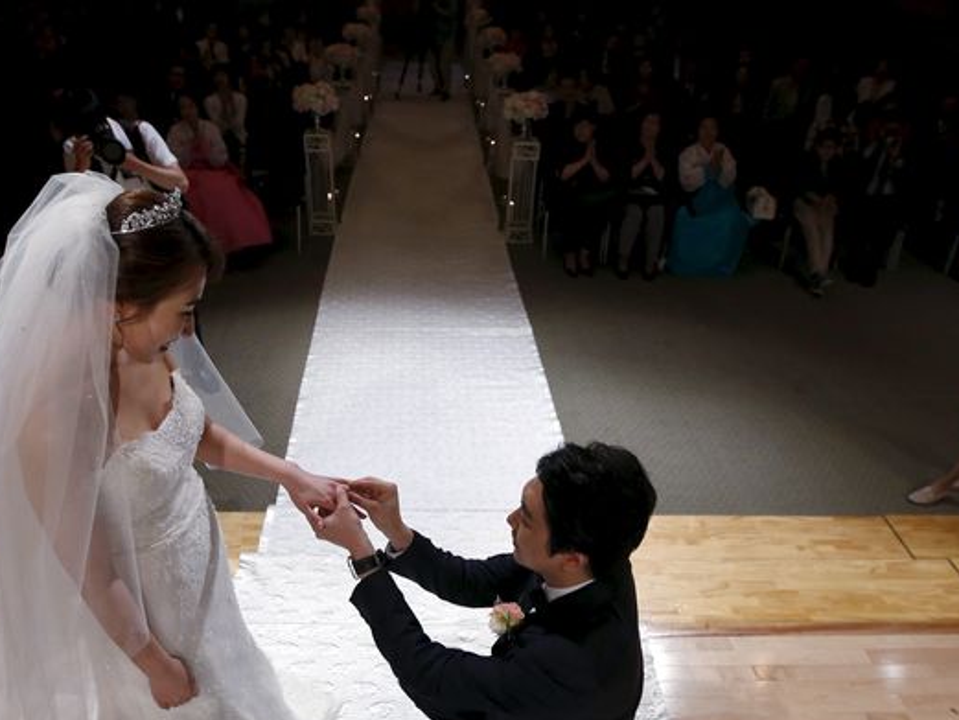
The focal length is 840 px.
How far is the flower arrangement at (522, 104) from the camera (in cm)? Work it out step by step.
Edges: (502, 106), (549, 106)
Real size ≈ 39.0 cm
Size in the image = 549 − 502 = 47 px
Depth = focal length × real size ÷ size in the image = 840 × 39.0 ÷ 47 = 697.0 cm
